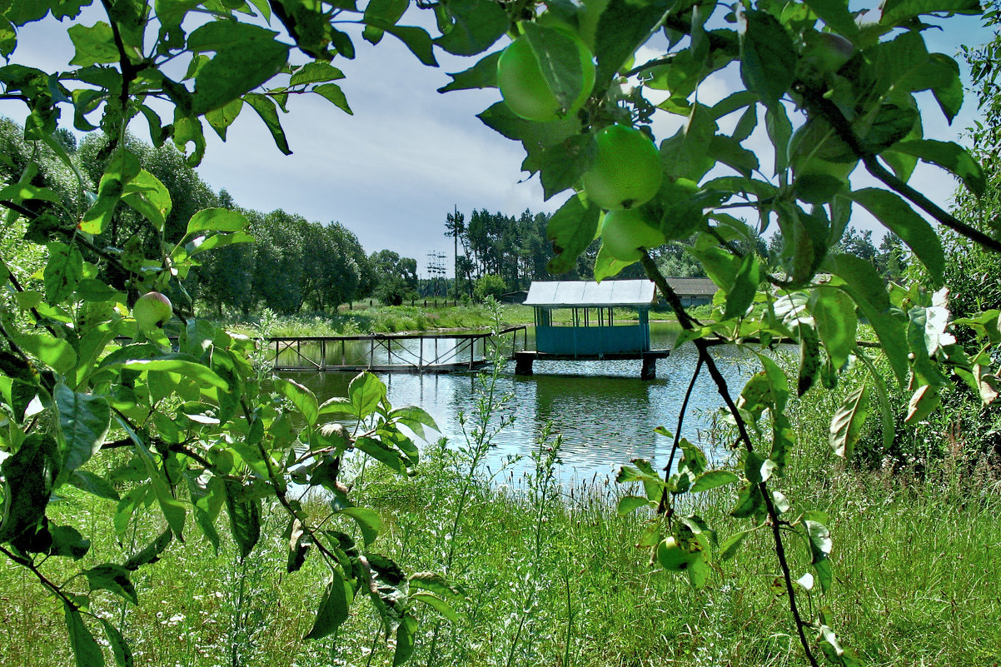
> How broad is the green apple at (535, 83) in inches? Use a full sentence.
The span of the green apple at (535, 83) from edge to edge is 2.3 inches.
